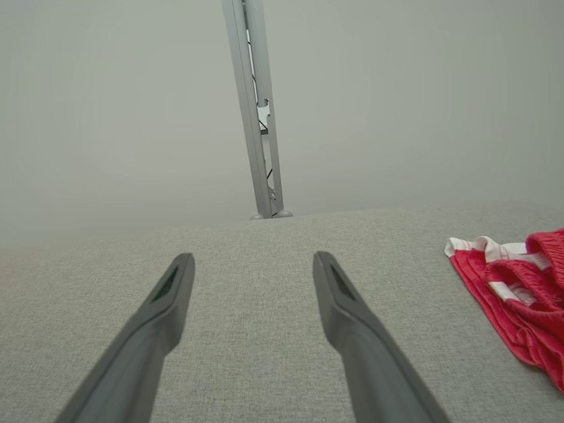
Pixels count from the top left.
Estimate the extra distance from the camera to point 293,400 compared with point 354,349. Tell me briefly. Around 4.2 in deeper.
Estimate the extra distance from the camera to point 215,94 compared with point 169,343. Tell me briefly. Around 22.0 in deeper.
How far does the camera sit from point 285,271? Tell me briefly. I'd say 11.9 in.
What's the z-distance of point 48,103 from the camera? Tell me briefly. About 24.9 in.
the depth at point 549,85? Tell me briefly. Looks like 24.5 in.
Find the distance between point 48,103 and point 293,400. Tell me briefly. Somewhere around 31.5 in.
